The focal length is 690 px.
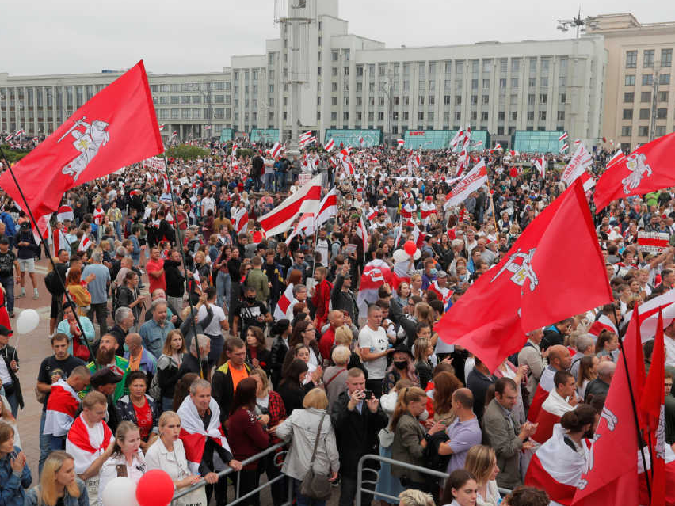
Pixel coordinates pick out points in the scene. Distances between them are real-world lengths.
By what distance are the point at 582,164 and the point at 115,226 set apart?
39.4 ft

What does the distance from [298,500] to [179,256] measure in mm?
6768

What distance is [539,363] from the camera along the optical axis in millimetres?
7198

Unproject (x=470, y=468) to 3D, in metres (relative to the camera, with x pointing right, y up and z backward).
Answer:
(0.89, -1.46, -4.77)

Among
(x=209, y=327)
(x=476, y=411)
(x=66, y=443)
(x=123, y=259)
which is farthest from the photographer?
(x=123, y=259)

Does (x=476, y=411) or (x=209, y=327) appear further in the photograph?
(x=209, y=327)

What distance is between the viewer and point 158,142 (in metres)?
6.80

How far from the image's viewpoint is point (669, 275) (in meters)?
11.3

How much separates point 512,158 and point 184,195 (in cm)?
3828

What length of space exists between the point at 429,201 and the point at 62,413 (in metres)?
15.4

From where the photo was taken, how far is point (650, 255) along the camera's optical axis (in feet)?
51.4

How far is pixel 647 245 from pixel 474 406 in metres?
11.7

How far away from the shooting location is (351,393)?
574 centimetres

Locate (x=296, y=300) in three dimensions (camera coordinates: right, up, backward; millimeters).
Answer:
(-581, -670, -9681)

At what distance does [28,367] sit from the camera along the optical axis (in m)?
10.4

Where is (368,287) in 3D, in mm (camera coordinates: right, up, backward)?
(471, -547, -10879)

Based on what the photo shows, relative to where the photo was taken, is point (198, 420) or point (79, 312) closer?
point (198, 420)

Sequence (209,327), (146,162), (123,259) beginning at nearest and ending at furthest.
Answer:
(209,327) → (123,259) → (146,162)

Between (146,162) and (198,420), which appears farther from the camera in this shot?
(146,162)

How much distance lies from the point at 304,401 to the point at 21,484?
2247 millimetres

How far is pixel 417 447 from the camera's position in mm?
5676

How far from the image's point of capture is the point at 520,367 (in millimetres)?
6977

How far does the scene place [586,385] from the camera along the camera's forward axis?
257 inches
